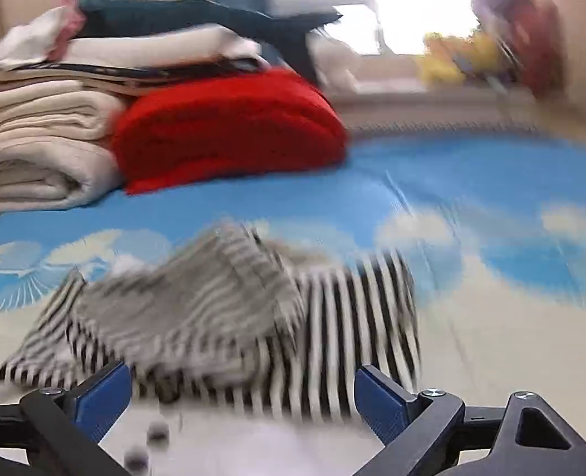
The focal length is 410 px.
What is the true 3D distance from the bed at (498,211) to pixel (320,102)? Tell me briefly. My estimate is 50.2 cm.
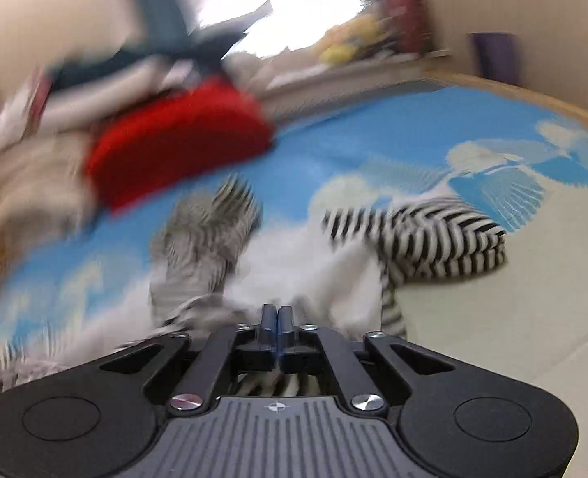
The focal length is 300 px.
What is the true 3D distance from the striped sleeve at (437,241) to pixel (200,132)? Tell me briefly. My estimate is 69.7 cm.
